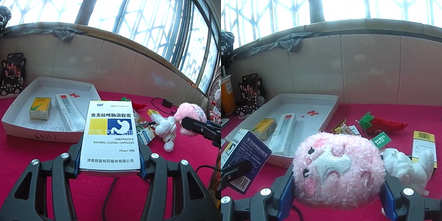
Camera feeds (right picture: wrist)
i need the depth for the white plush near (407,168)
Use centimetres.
16.6cm

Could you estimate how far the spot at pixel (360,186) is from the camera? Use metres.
0.074m

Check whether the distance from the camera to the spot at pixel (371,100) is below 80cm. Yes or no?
yes

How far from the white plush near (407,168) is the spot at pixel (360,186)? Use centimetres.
13.0cm

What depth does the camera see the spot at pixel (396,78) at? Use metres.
0.464m

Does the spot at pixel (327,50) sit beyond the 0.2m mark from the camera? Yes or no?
yes

